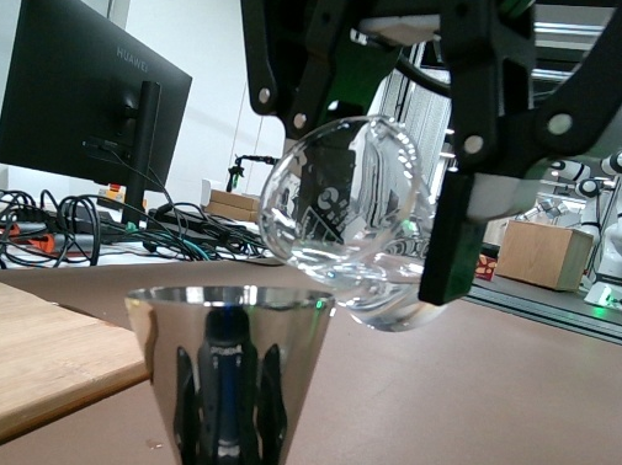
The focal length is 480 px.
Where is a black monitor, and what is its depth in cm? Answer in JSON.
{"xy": [92, 106], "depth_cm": 97.2}
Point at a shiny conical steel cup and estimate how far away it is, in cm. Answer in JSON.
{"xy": [230, 351], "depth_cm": 8.8}
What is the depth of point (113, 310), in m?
0.505
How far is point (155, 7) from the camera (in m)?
3.132
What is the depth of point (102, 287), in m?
0.591
